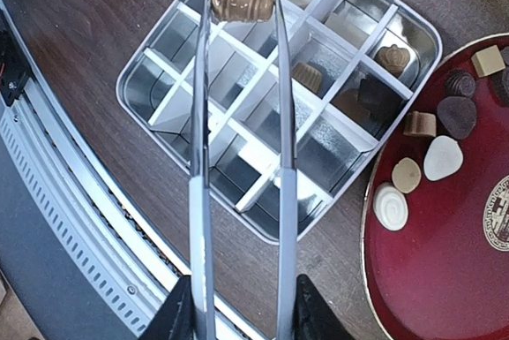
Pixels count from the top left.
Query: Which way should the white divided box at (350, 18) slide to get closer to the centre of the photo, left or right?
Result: left
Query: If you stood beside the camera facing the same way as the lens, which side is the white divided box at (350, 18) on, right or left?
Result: right
